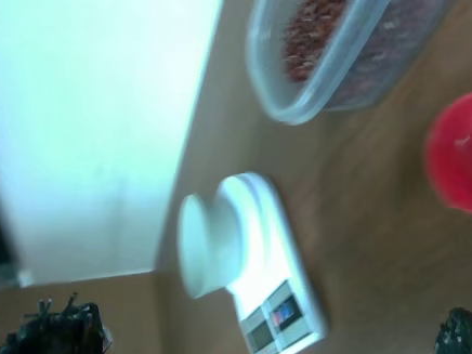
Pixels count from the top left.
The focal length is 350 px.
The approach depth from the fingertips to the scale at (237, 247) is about 25.2 cm.
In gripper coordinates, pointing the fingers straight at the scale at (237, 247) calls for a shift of 4.4 cm left and 14.0 cm down.
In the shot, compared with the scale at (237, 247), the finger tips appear lower.
